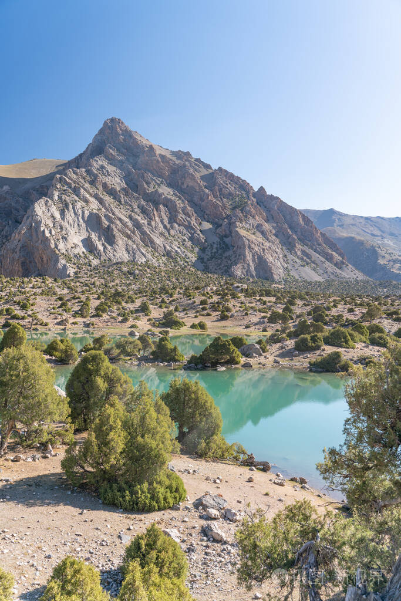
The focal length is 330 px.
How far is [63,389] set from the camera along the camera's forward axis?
77.7ft

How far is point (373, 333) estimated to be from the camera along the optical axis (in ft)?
140

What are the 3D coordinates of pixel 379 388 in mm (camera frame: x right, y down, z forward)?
(3474, 1703, 6348)

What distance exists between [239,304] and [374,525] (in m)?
63.5

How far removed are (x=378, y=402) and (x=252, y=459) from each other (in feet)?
35.6

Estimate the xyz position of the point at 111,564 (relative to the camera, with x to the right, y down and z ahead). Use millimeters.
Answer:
(-1869, 5577, 6898)

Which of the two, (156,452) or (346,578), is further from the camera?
(156,452)

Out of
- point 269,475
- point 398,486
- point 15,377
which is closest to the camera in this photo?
point 398,486

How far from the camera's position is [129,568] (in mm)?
5789

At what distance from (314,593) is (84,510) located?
21.3 ft

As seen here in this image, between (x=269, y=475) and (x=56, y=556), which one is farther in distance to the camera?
(x=269, y=475)

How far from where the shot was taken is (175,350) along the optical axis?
1374 inches

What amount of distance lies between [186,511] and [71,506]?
10.7 feet

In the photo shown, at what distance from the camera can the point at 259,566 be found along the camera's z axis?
19.2ft

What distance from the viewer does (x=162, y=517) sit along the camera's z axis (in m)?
9.19

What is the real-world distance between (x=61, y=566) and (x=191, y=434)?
10917mm

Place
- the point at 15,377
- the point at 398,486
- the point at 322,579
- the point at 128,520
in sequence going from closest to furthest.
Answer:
the point at 322,579
the point at 398,486
the point at 128,520
the point at 15,377

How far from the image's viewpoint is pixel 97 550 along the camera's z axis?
7.33m

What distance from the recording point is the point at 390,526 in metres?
5.47

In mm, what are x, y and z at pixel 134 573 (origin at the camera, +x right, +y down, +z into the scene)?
(-1104, 4588, 5492)

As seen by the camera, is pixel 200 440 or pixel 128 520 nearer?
pixel 128 520

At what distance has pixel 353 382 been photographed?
7070mm

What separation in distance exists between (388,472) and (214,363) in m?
28.4
